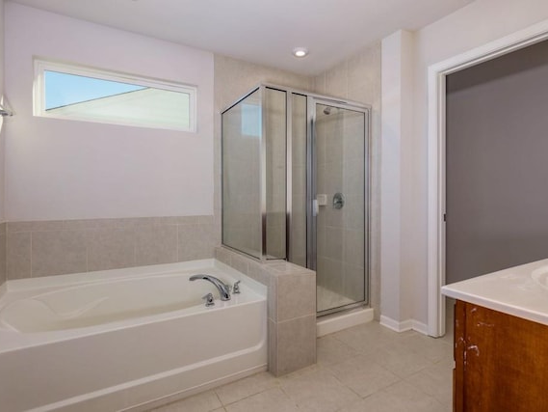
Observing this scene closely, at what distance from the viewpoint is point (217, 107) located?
2969mm

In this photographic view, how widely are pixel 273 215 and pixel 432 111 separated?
1.47m

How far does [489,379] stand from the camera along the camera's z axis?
78 cm

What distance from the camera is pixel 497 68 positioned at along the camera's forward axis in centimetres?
302

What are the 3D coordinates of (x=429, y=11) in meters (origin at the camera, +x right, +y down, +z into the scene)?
(1.13, -1.41, 2.25)

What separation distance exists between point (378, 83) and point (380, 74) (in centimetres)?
7

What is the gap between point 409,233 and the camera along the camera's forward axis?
2.56 m

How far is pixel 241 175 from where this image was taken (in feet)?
8.90

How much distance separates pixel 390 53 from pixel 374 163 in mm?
914

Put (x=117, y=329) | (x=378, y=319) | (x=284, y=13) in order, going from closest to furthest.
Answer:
(x=117, y=329), (x=284, y=13), (x=378, y=319)

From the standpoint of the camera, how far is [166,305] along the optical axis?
2.56 meters

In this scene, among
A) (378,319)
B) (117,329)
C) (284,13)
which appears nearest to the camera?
(117,329)

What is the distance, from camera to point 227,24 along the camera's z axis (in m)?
2.46

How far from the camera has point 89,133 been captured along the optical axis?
2.46 meters

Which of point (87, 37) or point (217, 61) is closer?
point (87, 37)

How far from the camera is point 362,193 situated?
2850mm

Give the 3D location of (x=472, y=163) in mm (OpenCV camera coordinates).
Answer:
(2068, -442, 3218)

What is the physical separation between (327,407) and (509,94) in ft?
10.4

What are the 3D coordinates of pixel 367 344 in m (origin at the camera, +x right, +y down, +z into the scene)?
(0.70, 1.04, 2.32)

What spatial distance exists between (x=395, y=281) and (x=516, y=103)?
80.3 inches

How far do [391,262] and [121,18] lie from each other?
288 cm

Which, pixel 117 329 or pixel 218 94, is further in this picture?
pixel 218 94
